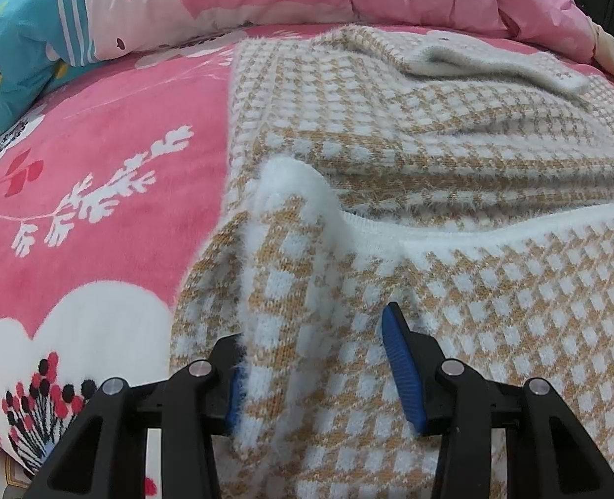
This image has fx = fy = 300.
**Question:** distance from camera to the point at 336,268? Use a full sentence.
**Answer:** In this image, the depth of the point at 336,268 is roughly 0.112m.

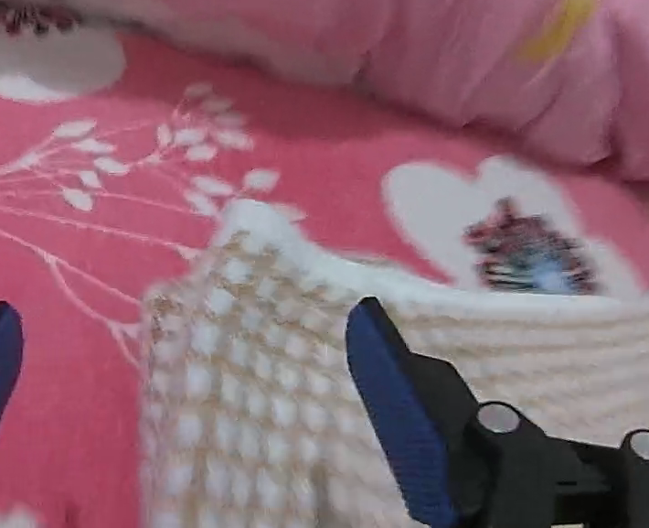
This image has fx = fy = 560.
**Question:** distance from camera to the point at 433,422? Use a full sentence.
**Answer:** In this image, the depth of the point at 433,422 is roughly 0.092m.

